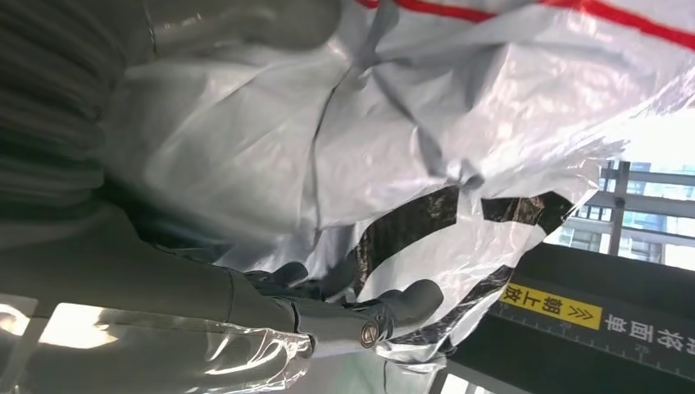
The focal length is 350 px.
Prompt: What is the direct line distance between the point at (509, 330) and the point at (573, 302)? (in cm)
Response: Somewhere around 5.5 centimetres.

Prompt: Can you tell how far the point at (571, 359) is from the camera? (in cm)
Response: It's 25.3 centimetres away.

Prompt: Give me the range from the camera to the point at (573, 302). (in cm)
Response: About 28.0 centimetres from the camera.

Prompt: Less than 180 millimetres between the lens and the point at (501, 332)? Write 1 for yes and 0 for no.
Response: 0

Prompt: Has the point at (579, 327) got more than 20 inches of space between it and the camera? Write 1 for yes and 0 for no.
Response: 0

